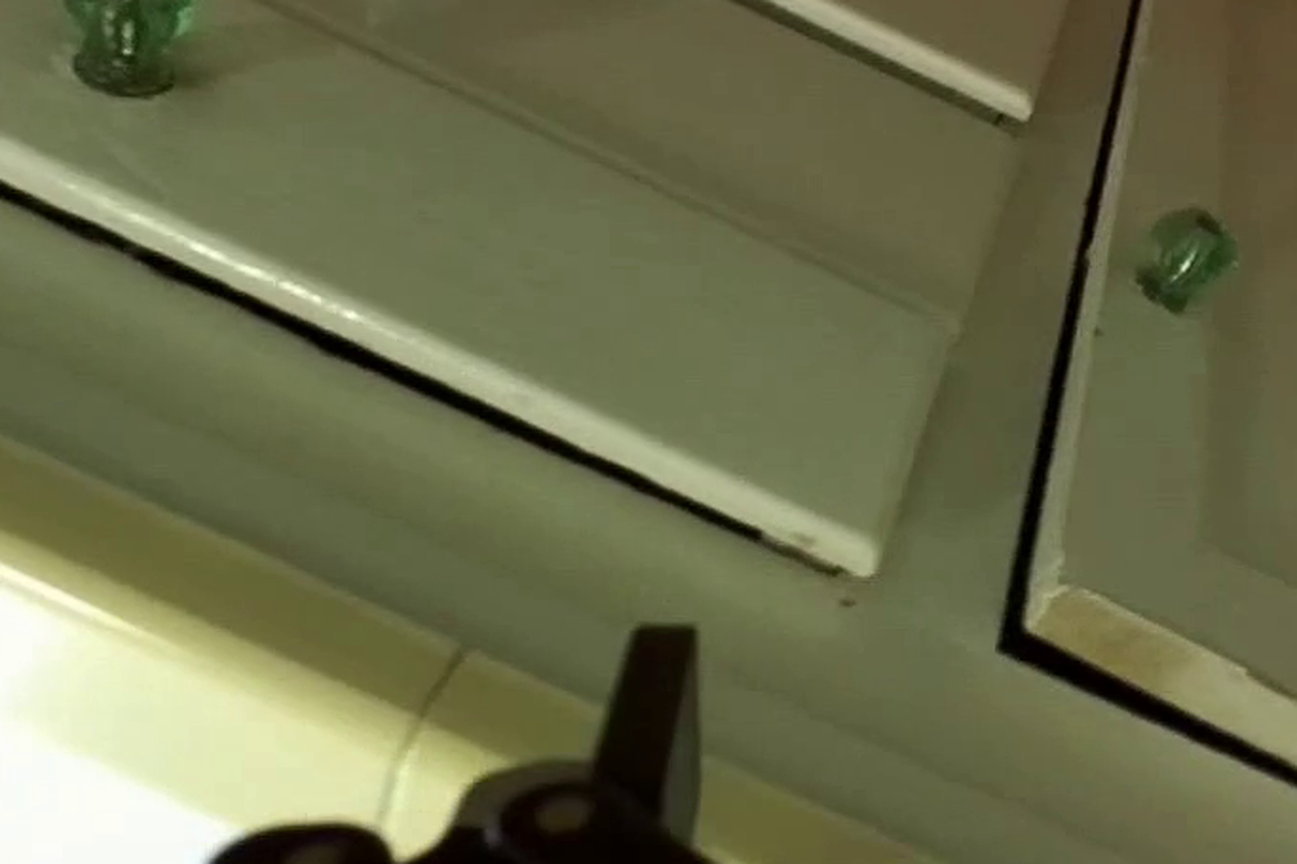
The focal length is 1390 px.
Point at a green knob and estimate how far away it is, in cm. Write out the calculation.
Location: (1189, 259)
Endpoints: (1142, 293), (1217, 221)
Span in the image = √((1217 − 1142)² + (293 − 221)²) = 104 px
Physical span ≈ 3.4 cm
Distance from the camera = focal length × physical span ÷ span in the image = 1390 × 3.4 ÷ 104 = 45.4 cm
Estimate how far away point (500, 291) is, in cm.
35.5
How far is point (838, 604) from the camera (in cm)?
34.0
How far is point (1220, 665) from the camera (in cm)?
35.3
